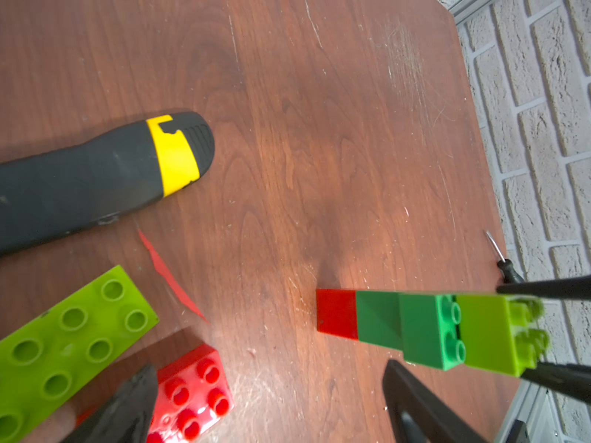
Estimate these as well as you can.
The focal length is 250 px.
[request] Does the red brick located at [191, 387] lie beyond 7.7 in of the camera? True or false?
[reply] false
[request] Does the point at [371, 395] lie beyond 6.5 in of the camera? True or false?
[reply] true
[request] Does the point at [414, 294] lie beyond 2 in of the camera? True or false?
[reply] true
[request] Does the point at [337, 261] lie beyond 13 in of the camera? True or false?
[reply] false
